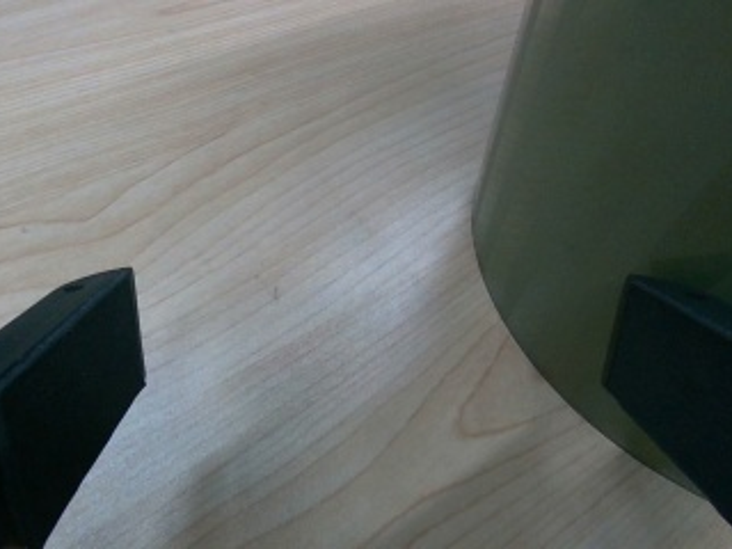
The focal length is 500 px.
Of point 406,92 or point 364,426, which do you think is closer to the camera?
point 364,426

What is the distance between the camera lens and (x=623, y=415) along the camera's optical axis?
112mm

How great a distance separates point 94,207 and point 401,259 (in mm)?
100

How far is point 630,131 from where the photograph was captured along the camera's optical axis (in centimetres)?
8.1

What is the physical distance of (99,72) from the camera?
0.195 metres

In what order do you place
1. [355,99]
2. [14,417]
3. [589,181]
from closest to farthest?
[14,417] < [589,181] < [355,99]

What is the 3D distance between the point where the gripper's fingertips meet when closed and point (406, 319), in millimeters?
31

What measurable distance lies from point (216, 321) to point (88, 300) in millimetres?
62

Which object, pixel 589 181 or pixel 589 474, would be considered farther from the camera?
pixel 589 474

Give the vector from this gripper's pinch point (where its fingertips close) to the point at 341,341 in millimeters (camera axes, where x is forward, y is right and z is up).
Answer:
(23, -7, -11)

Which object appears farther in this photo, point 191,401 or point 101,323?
point 191,401

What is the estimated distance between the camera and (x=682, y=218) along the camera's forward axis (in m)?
0.081

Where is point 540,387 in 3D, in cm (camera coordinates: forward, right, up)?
(13.6, 4.6, -3.0)

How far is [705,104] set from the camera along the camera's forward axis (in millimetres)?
71

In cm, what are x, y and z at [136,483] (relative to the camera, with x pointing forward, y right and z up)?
(11.0, -5.3, -4.8)

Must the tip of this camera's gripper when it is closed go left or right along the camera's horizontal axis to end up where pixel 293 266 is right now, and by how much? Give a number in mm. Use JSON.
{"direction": "left", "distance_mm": 23}

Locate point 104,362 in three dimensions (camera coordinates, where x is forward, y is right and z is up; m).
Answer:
(0.077, -0.043, -0.014)

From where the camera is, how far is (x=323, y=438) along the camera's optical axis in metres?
0.121

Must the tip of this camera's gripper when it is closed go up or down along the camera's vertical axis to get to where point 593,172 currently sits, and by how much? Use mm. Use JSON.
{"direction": "up", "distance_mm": 25}

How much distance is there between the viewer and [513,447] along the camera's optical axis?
4.94 inches

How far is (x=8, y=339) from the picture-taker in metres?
0.064

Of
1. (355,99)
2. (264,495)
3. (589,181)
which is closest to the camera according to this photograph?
(589,181)

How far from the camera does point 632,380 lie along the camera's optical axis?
8.8 centimetres

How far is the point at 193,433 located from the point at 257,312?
0.121ft

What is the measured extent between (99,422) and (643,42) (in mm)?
101

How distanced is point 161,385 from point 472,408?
0.080 metres

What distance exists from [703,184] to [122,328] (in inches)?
3.75
